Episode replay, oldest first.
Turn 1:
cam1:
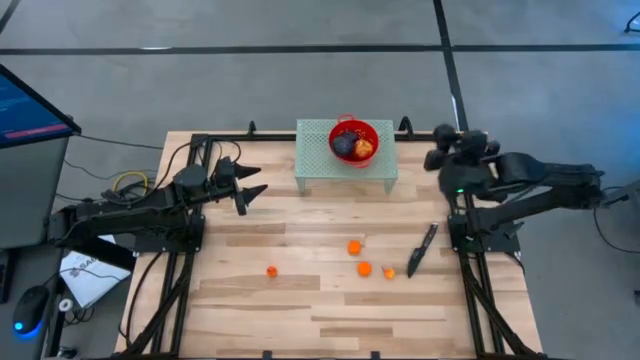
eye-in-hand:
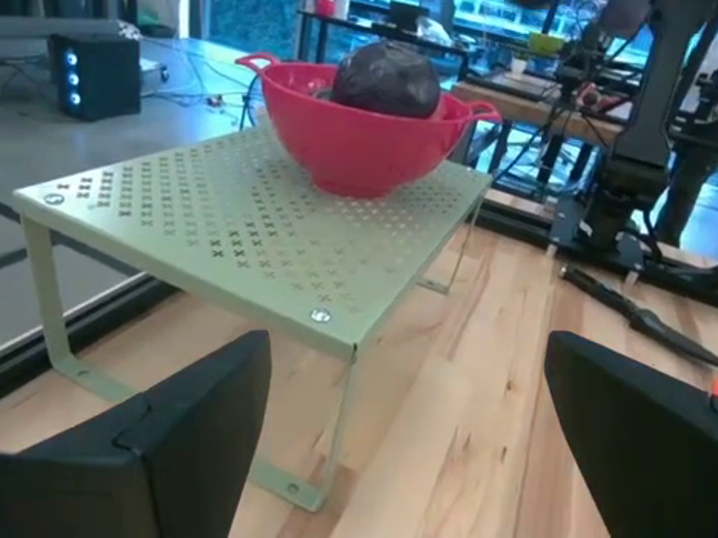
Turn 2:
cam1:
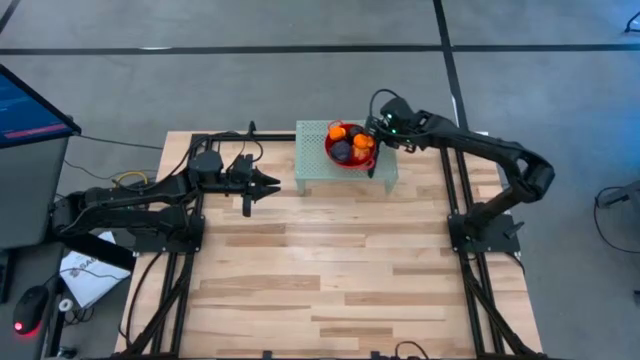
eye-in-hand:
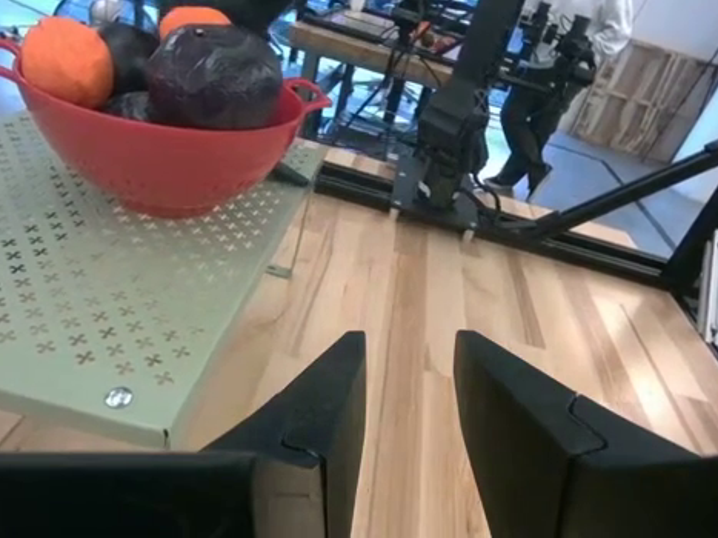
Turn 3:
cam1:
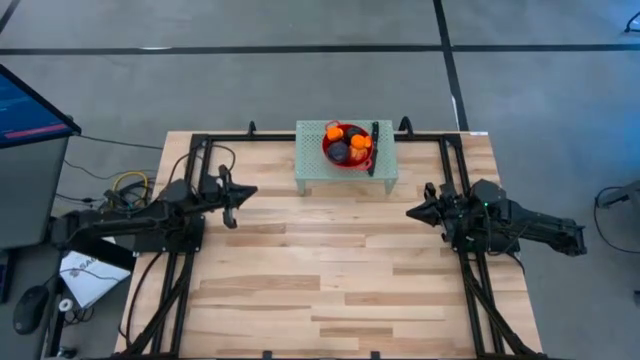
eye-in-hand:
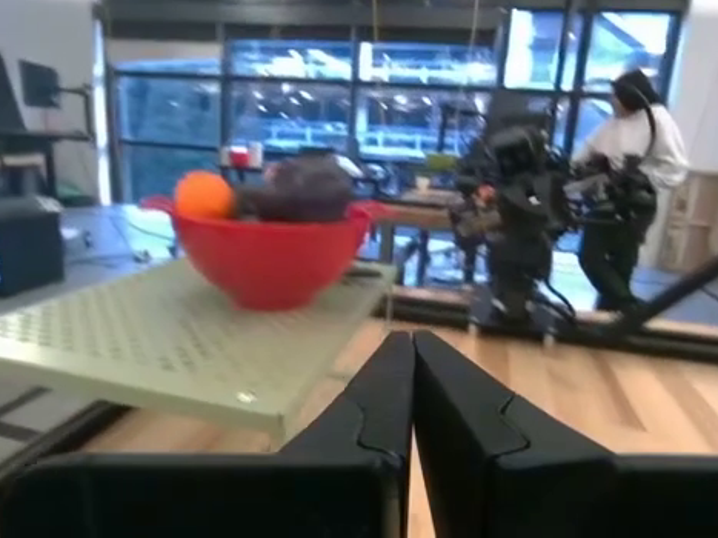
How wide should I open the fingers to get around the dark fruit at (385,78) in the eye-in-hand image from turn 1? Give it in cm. About 6.5 cm across.
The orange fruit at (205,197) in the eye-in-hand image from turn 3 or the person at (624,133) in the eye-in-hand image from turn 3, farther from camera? I think the person.
